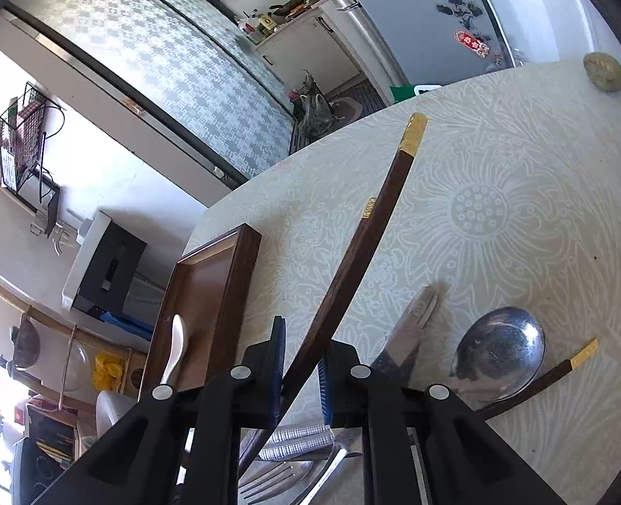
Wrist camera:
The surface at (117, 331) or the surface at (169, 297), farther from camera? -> The surface at (117, 331).
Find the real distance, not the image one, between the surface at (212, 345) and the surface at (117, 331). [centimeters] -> About 118.1 cm.
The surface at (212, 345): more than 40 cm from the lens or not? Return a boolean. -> False
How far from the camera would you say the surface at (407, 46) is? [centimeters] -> About 50.1 cm.
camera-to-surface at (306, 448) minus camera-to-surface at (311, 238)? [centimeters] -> About -11.9 cm.
